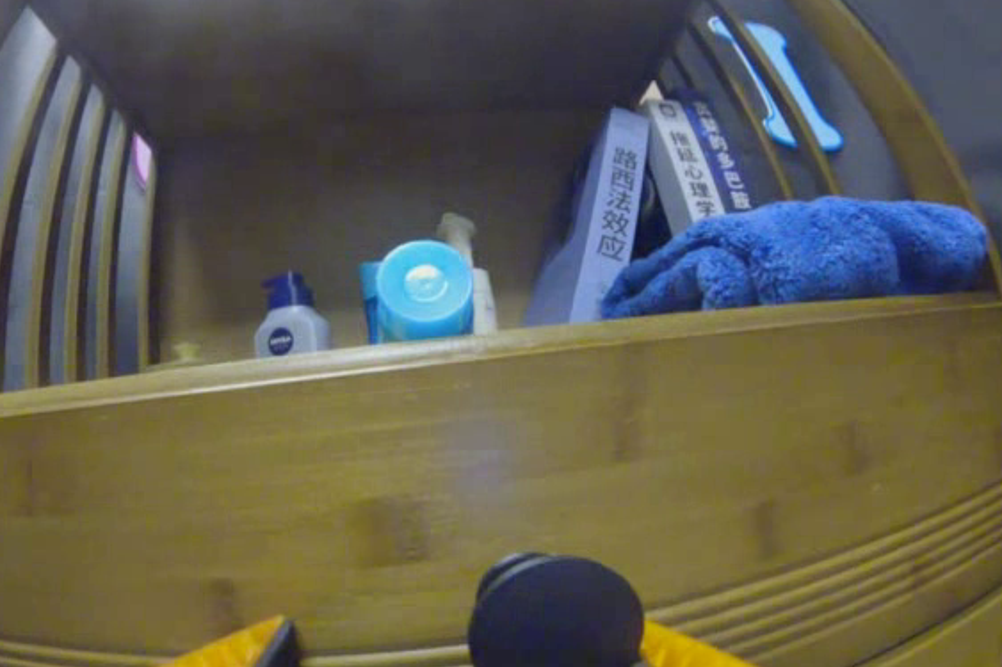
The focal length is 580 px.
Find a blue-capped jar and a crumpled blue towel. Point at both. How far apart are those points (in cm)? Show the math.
Blue-capped jar: pixel (420, 289), depth ~ 17.6 cm
Crumpled blue towel: pixel (803, 253), depth ~ 18.5 cm
Offset in the image plane ~ 14.6 cm
Depth offset = 18.5 - 17.6 = 0.9 cm
Distance = sqrt(offset in the image plane**2 + depth offset**2) = sqrt(14.6**2 + 0.9**2) = 14.6 cm
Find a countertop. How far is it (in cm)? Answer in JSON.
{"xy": [218, 370], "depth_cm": 15.9}
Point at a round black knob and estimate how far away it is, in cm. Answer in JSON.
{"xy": [554, 628], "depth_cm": 11.4}
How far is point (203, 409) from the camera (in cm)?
15.2
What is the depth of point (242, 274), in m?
0.533
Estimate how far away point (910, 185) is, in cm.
22.7
